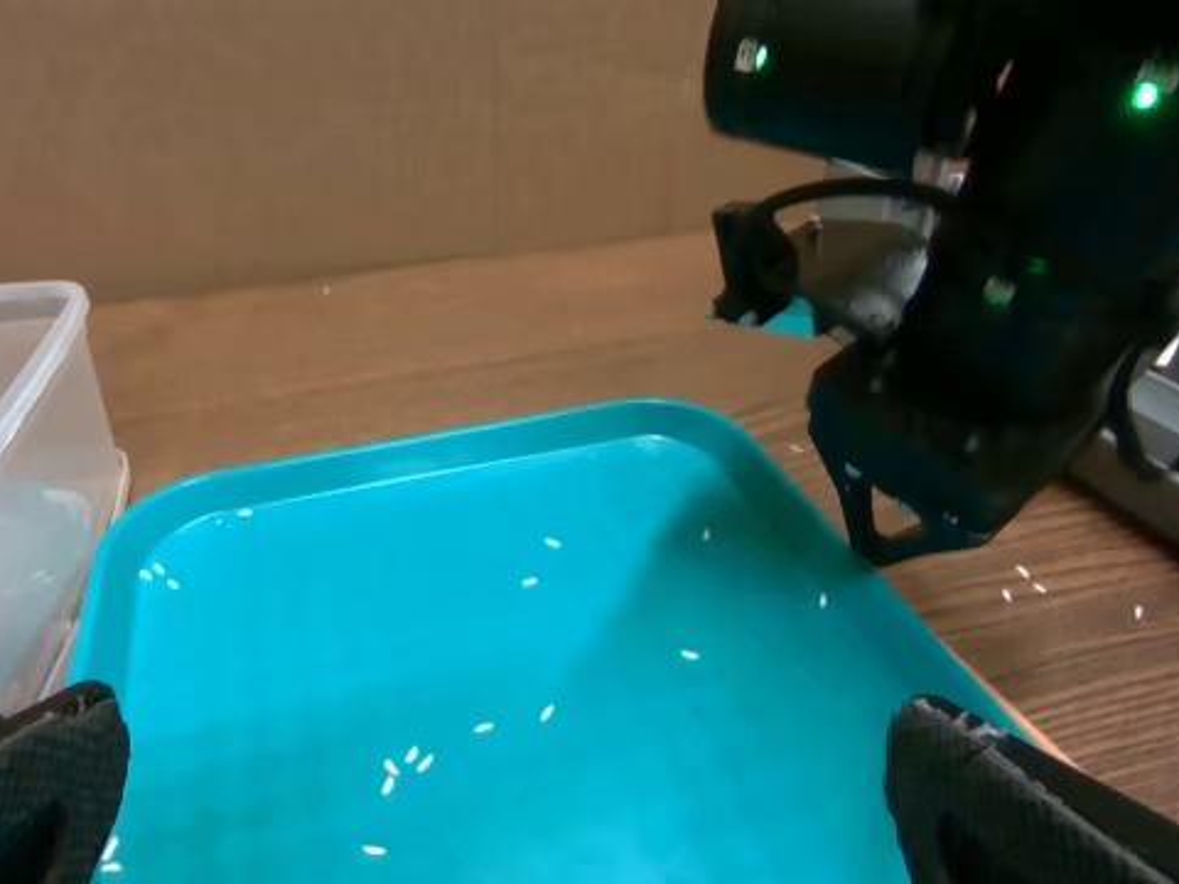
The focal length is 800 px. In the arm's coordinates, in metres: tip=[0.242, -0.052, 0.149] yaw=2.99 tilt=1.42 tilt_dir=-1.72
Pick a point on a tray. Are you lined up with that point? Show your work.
Tray: at (553, 597)
Going straight down, the gripper lands: below the picture
Error right in the picture ≈ 0.017 m
Error up in the picture ≈ 0.172 m
Picture right, in the arm's axes = (cos(yaw), sin(yaw)) = (cos(2.99), sin(2.99)) = (-0.989, 0.151)
Picture up, in the arm's axes = (-sin(yaw), cos(yaw)) = (-0.151, -0.989)
Move = error right * picture right + error up * picture up = 0.017 * (-0.989, 0.151) + 0.172 * (-0.151, -0.989) = (-0.043, -0.168) m
Target = tip + move = (0.242, -0.052) + (-0.043, -0.168) = (0.199, -0.220) m
Distance to move = sqrt((-0.043)^2 + (-0.168)^2) = 0.173 m
Lined up (within 0.02 m)? 0.173 >= 0.02, so no
